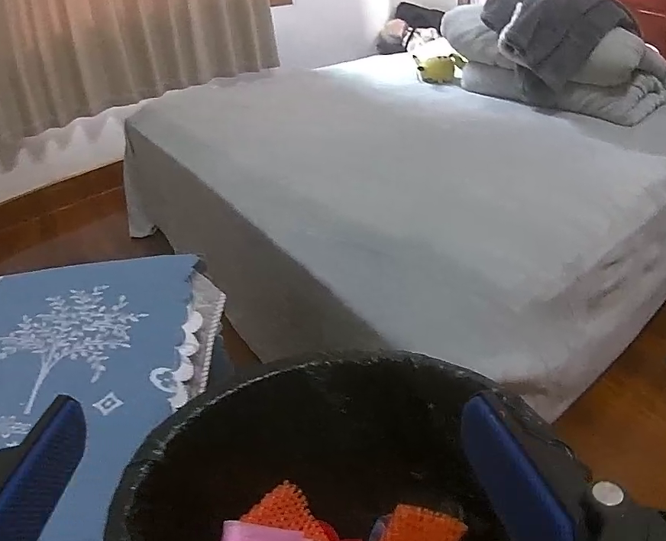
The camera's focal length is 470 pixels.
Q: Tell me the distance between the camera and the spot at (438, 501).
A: approx. 402 mm
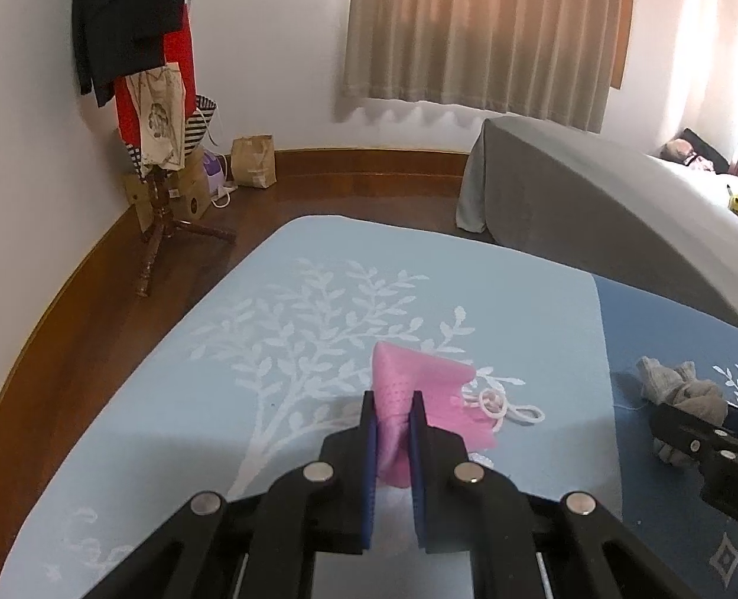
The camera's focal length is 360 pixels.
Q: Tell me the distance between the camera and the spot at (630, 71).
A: approx. 1559 mm
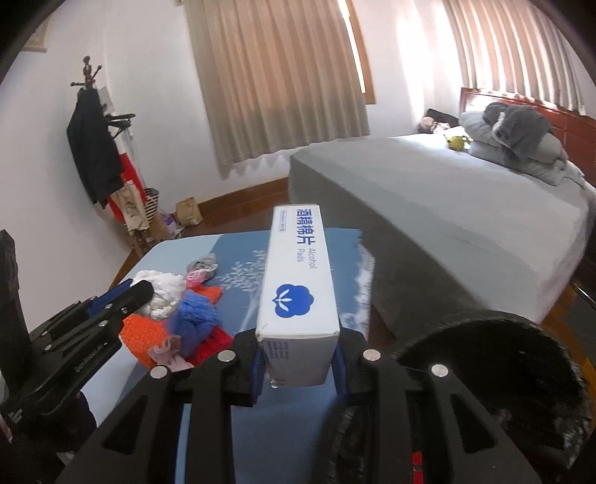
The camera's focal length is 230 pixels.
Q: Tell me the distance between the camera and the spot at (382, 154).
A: approx. 1166 mm
